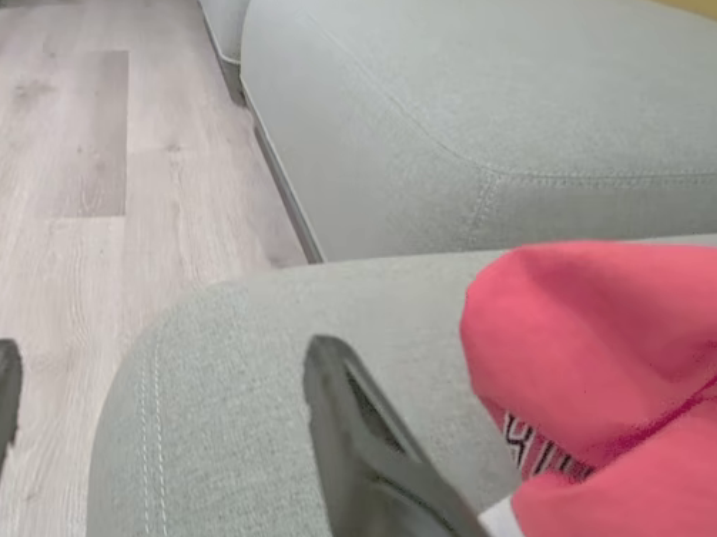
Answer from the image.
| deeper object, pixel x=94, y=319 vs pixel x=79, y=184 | Pixel x=79, y=184. |
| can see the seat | Yes. |
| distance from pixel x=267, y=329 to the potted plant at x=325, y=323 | Not in this picture. |
